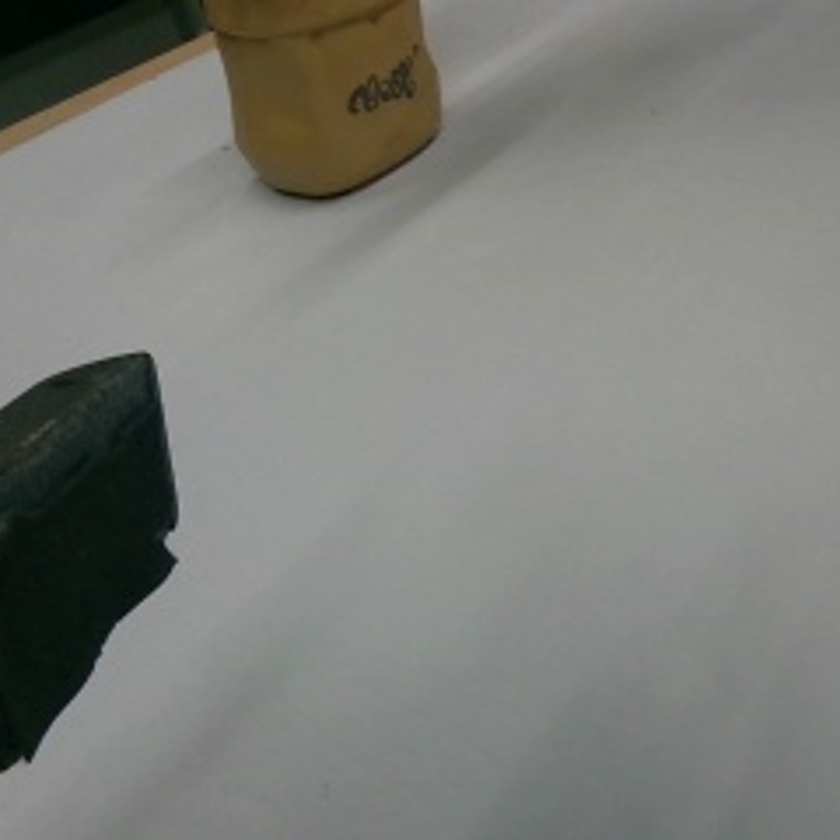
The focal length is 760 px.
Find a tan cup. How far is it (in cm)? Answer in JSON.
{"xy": [330, 75], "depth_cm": 26.3}
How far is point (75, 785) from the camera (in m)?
0.143
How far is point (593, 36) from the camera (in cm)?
37.4
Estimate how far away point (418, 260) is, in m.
0.256
